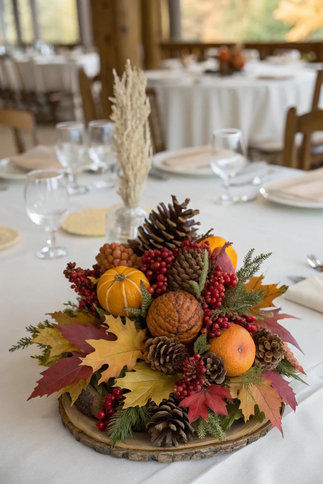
width across the small pine cone at (168, 423) (cm): 5.9
foreground pick, the wine glass at (47, 205) vs the textured brown ball at (175, 316): textured brown ball
the folded napkin at (37, 158)/the orange gourd at (121, 290) closer to camera: orange gourd
grip width for the wine glass at (47, 205) (cm): 8.0
the orange gourd at (121, 290)_width (cm): 6.7
the open pine cone at (166, 227) tip-to-tip length (cm): 11.5
